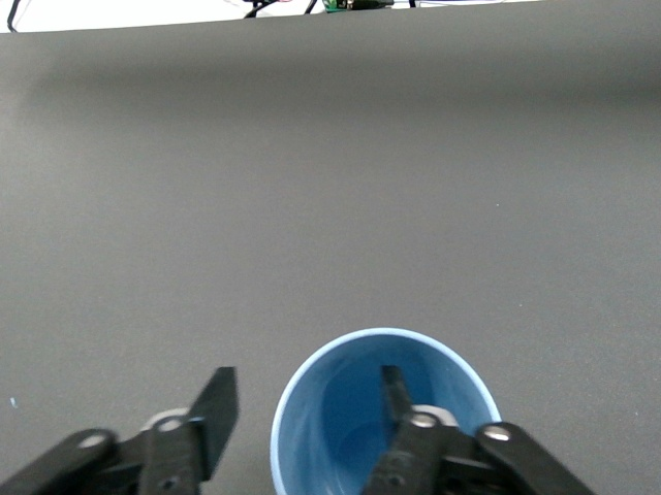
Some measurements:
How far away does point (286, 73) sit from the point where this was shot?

About 17.1 in from the camera.

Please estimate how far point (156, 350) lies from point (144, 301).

~1.6 in

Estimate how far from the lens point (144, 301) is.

Roughly 11.5 in from the viewpoint.

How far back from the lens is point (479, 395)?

The camera is 5.9 in from point (479, 395).

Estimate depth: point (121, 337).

The camera is 10.9 in from point (121, 337).

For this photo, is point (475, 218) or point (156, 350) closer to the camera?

Looks like point (156, 350).

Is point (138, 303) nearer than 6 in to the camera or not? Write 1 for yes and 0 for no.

0

